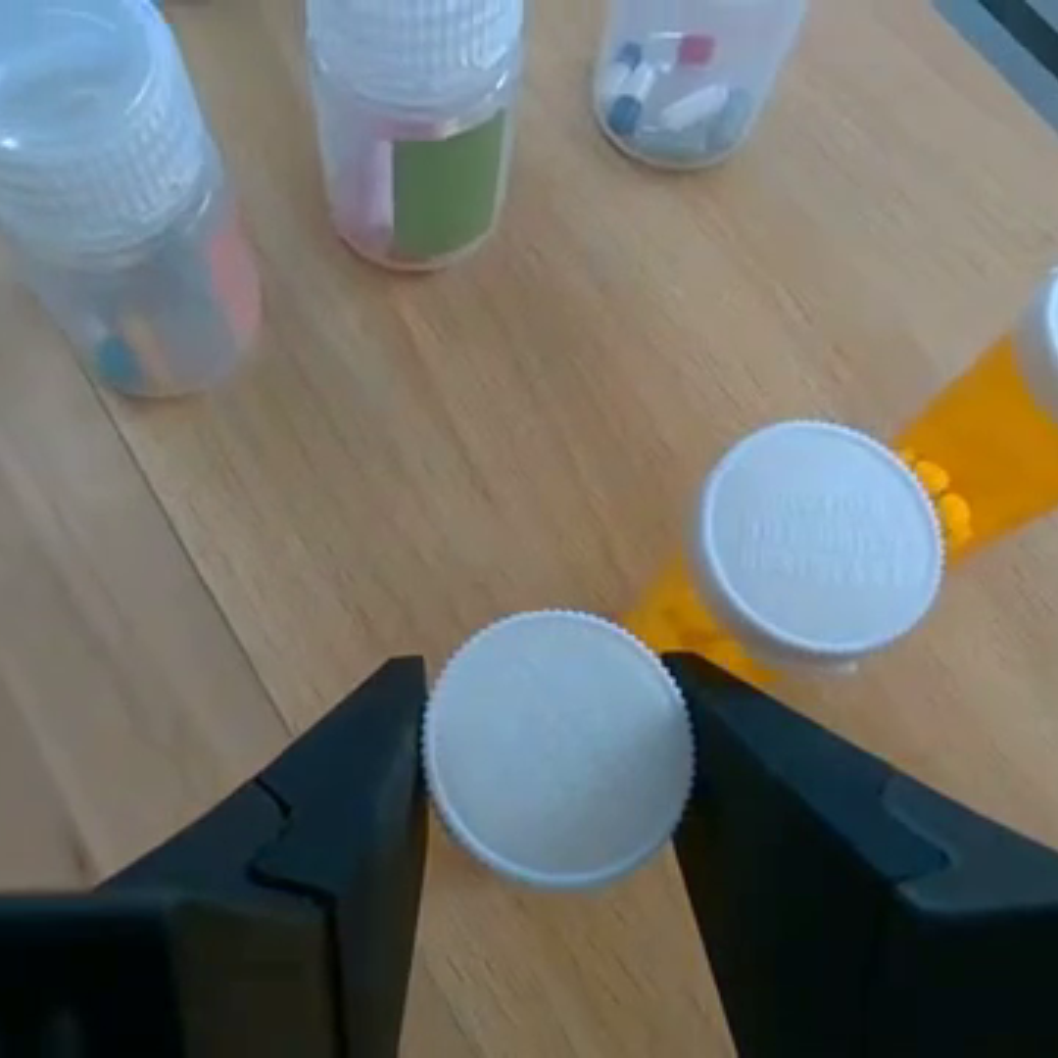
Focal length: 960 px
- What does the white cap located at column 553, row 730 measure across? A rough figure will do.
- approx. 25 mm
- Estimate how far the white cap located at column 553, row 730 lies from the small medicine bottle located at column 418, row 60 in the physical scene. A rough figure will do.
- approx. 100 mm
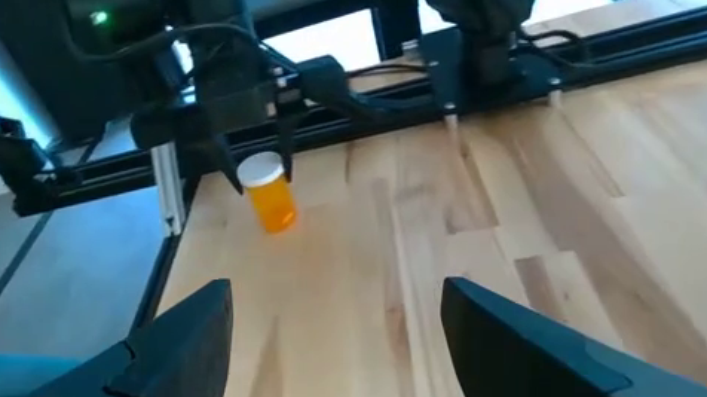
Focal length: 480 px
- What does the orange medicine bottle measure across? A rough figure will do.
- approx. 37 mm
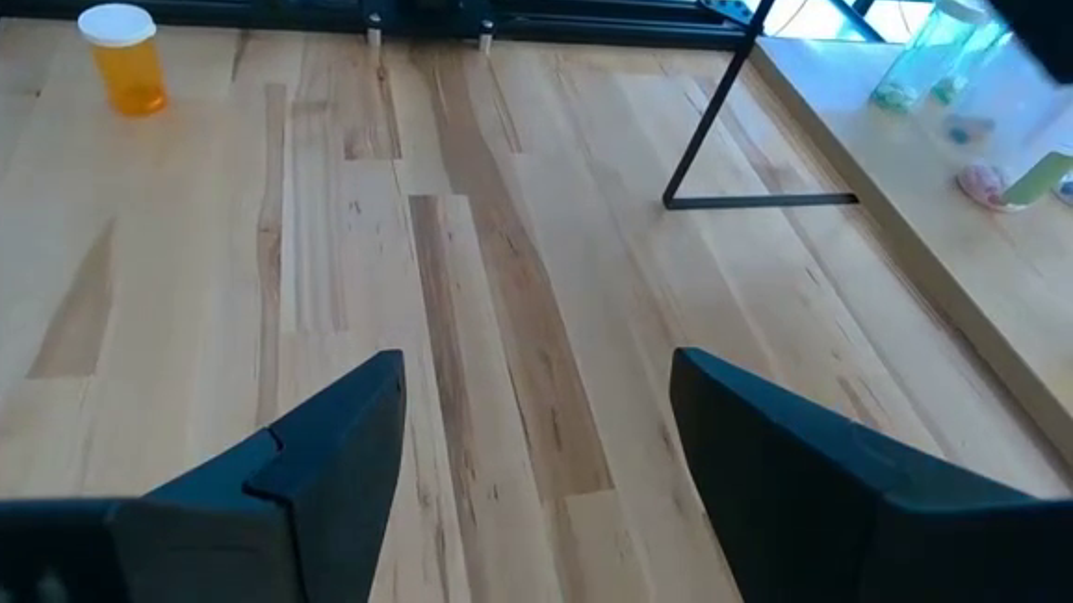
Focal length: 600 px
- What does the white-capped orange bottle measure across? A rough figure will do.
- approx. 42 mm
